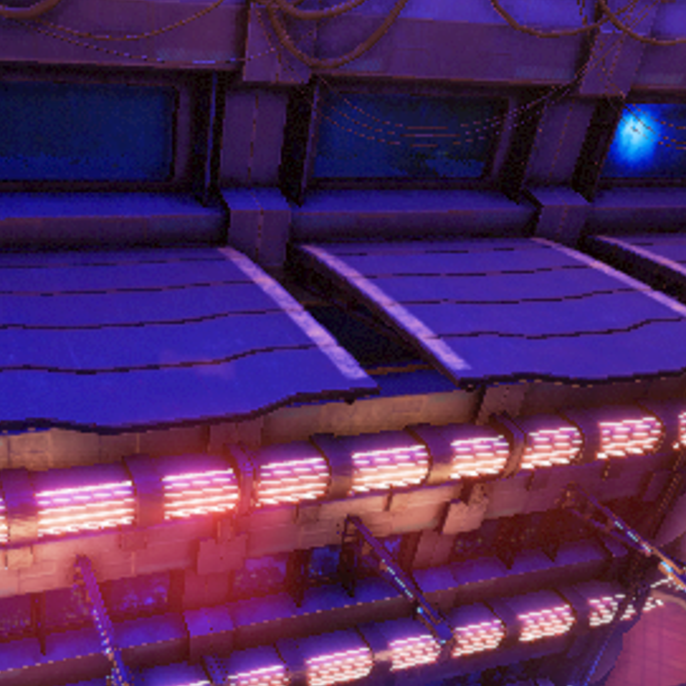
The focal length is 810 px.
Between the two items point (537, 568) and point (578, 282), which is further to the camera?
point (537, 568)

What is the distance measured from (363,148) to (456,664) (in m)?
11.9

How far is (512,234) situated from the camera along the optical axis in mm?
13471

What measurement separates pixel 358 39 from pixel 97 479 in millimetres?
6656

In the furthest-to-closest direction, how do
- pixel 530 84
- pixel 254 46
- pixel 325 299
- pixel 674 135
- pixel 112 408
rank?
pixel 674 135, pixel 530 84, pixel 325 299, pixel 254 46, pixel 112 408

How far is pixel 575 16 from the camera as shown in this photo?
12.5m

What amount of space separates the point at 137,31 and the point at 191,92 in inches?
47.8

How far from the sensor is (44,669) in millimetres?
12805

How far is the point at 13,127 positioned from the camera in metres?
10.1

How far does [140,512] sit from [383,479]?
4.15m

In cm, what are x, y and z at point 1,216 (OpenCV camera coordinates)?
(-416, -149, 975)

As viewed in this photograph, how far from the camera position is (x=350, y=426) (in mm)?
13696

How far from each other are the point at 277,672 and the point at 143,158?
9.39 m

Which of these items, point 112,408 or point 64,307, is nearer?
point 112,408

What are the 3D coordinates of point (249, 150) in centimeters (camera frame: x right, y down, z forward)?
(-134, -242, 1139)

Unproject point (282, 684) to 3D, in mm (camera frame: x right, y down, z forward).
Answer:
(-1140, 6518, 14540)

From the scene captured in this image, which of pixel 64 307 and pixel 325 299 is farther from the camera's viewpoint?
pixel 325 299

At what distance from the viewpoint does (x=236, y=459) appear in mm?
12056

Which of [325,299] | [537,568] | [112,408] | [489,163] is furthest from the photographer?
[537,568]

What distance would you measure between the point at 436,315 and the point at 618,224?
19.6 feet

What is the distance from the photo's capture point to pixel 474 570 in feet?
57.1

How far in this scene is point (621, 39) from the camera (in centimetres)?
1215

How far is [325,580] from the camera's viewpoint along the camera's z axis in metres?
15.8
